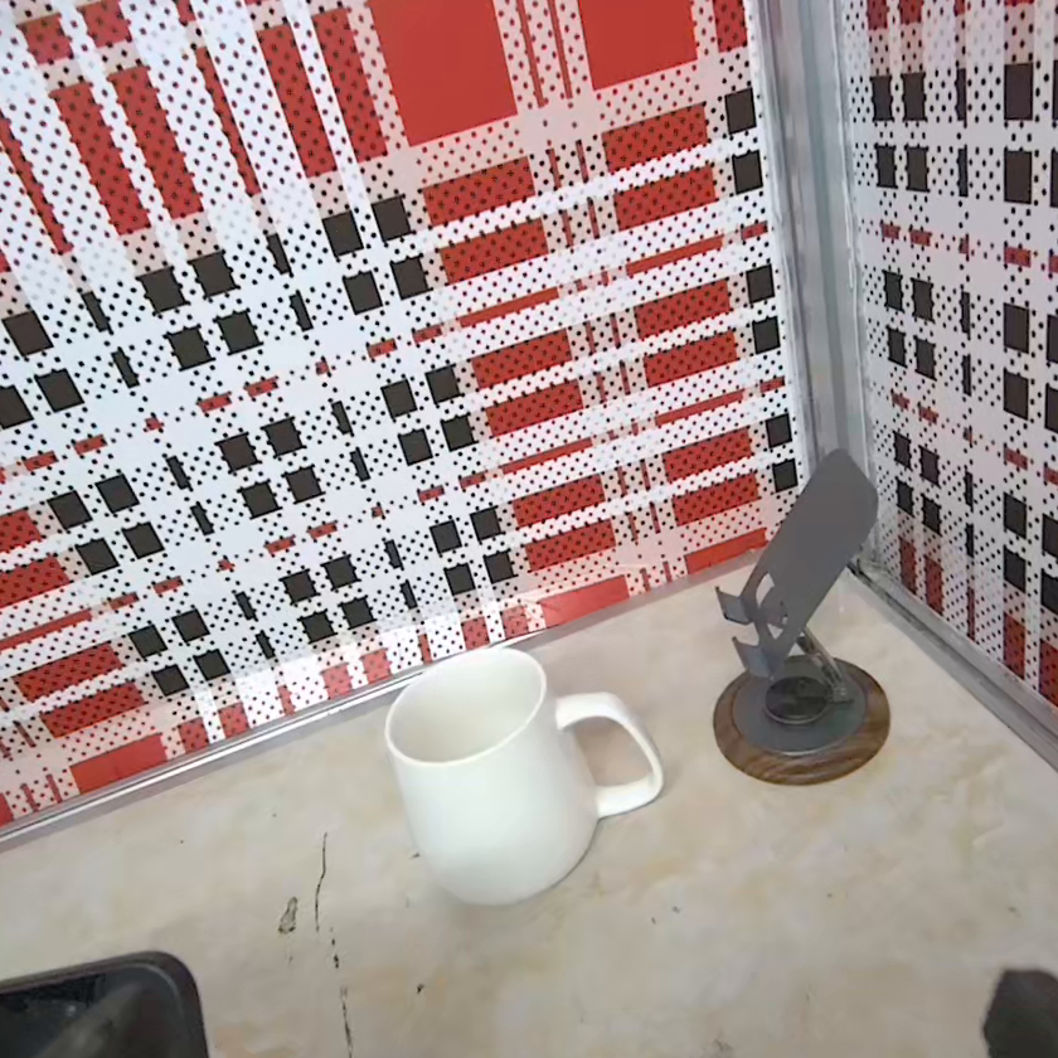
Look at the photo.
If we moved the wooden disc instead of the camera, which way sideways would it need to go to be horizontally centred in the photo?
left
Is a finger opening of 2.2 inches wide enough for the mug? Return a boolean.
false
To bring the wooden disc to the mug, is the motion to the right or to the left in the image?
left
